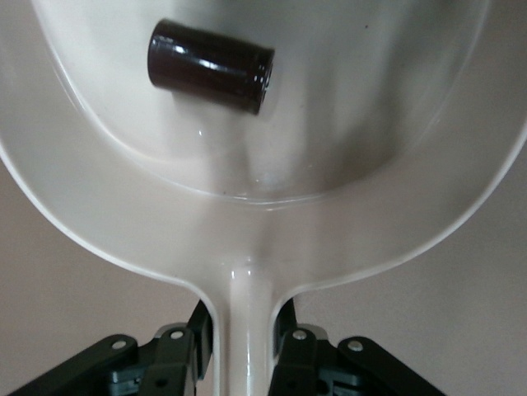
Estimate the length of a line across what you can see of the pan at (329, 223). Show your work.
Real size ≈ 18.8 cm
Edge pixels: (28, 197), (487, 197)
Apparent size = 487 - 28 = 459 px
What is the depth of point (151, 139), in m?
0.183
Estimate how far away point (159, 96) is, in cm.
17.3
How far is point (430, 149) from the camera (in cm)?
16.3
